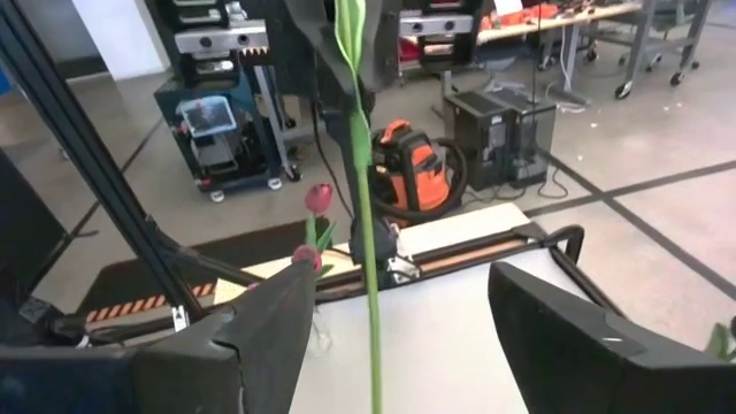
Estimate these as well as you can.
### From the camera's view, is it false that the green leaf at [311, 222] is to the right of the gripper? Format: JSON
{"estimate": "yes"}

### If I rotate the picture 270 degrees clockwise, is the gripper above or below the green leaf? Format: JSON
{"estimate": "above"}

